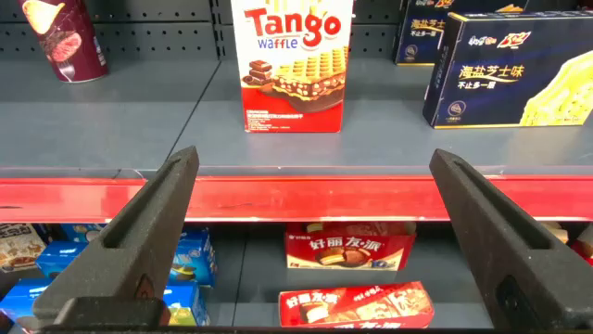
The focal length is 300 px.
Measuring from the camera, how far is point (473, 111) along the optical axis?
32.5cm

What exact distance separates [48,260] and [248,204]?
485 mm

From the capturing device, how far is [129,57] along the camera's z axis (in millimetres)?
500

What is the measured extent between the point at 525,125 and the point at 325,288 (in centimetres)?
43.2

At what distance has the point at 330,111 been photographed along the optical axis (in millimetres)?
330

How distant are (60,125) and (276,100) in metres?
0.249

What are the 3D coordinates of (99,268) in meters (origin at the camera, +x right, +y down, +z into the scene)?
(-0.045, 0.023, 0.069)

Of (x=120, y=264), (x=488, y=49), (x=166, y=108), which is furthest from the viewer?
(x=166, y=108)

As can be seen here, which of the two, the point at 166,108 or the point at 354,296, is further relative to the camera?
the point at 354,296

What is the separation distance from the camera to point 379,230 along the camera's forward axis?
589 millimetres

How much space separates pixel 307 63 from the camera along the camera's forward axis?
0.294m

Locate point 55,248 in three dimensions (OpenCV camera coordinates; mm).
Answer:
(-438, 149, 547)

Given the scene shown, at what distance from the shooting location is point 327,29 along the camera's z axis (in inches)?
10.86

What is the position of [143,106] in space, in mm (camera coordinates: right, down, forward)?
(-191, -75, 379)

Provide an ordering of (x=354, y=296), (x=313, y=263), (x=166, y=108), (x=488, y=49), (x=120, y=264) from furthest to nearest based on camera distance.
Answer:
(x=313, y=263) → (x=354, y=296) → (x=166, y=108) → (x=488, y=49) → (x=120, y=264)

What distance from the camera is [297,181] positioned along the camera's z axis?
27.5 centimetres

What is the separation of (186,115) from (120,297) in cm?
32.3

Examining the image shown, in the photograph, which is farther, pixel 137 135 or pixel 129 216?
pixel 137 135

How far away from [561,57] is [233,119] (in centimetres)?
34.2

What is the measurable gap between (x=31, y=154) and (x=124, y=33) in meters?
0.268

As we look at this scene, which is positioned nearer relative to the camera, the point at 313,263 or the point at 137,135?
the point at 137,135

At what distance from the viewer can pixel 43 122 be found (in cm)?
34.5

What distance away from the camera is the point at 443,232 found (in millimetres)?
695
